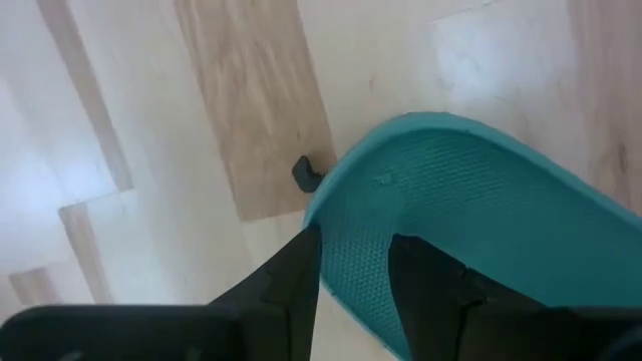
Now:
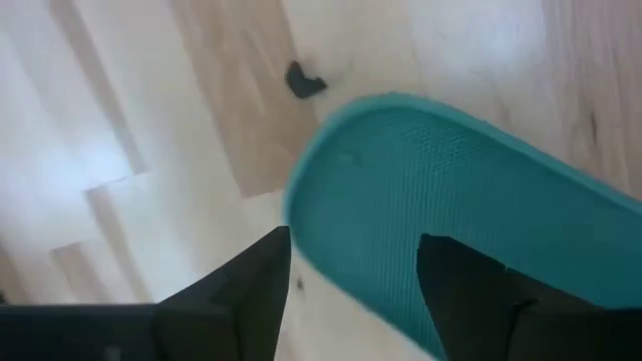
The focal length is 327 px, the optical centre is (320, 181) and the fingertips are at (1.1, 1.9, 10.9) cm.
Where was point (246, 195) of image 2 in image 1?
[247, 218]
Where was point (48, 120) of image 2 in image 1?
[26, 127]
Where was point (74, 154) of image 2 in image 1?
[54, 166]
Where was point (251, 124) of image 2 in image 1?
[257, 142]
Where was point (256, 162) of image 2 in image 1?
[261, 183]
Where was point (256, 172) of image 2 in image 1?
[259, 197]
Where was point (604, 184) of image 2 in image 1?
out of view
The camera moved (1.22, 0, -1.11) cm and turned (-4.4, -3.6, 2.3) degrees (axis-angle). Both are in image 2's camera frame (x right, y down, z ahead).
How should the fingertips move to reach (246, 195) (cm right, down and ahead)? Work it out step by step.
Same point in image 1: (247, 218)
Lens distortion: small
Without the rotation = (247, 218) rotated by (4.4, 3.6, -2.3) degrees = (270, 195)
Parallax in x = 270 - 246 = 24 px
Pixels from centre = 270 - 320 = -50 px
Depth = (focal length * move right - pixels from centre * move ahead) / parallax = (327 * 1.22 - (-50) * (-1.11)) / 24 = (398.94 - 55.5) / 24 = 343.44 / 24 = 14.3 cm
Right of the camera = (x - centre x) * depth / focal length = (246 - 320) * 14.3 / 327 = -3.2 cm
Down from the camera = (y - centre y) * depth / focal length = (195 - 181) * 14.3 / 327 = 0.6 cm
From the fingertips = (right, down, depth) - fingertips = (-3.2, 0.6, 14.3) - (1.1, 1.9, 10.9) = (-4.3, -1.3, 3.4) cm
Between the fingers? no
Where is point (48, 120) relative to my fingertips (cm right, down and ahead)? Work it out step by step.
Same point in image 1: (26, 127)
Lens distortion: small
Without the rotation = (26, 127) rotated by (4.4, 3.6, -2.3) degrees = (55, 115)
Parallax in x = 55 - 48 = 7 px, too small to triangulate
Estimated depth ≈ 16.3 cm
Right of the camera ≈ -13.8 cm
Down from the camera ≈ -3.1 cm
From the fingertips = (right, down, depth) - fingertips = (-13.8, -3.1, 16.3) - (1.1, 1.9, 10.9) = (-14.9, -5.0, 5.4) cm
Between the fingers? no
